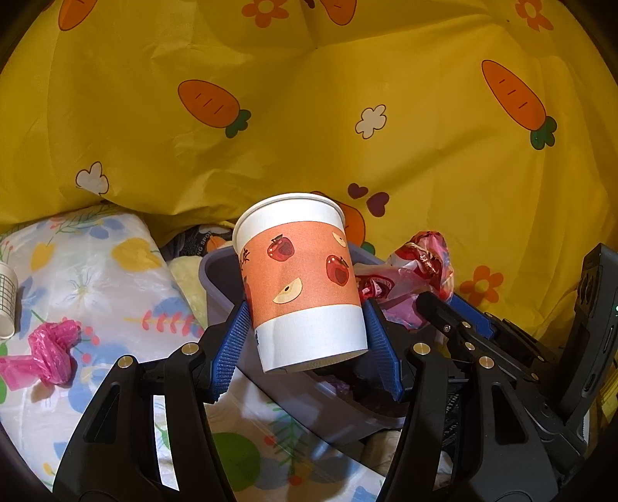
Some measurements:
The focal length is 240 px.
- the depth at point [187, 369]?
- 6.2 centimeters
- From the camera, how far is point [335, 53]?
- 35.2 centimeters
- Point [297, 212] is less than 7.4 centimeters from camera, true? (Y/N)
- N
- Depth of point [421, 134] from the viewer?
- 31.6 centimeters
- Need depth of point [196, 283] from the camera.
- 34.6 centimeters
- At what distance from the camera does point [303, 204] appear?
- 11.8 centimeters
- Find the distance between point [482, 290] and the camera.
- 32.9 centimeters
